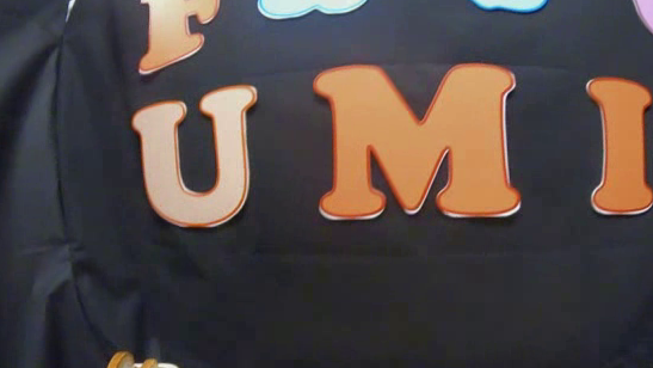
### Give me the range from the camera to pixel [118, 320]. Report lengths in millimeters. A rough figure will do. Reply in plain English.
814 mm from the camera.

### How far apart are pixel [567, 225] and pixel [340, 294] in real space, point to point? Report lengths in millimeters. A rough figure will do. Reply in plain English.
Around 451 mm.

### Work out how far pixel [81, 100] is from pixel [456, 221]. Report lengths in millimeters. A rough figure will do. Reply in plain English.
About 892 mm apart.

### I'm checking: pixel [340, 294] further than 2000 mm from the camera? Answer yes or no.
no

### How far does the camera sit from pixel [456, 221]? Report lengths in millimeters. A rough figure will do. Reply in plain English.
Approximately 654 mm.

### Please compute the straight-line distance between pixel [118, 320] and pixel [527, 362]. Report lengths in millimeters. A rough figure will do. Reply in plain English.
Somewhere around 945 mm.

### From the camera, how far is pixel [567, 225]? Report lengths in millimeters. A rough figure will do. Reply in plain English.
Approximately 611 mm.

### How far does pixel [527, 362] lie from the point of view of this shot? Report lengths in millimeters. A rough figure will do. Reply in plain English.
Depth: 628 mm.

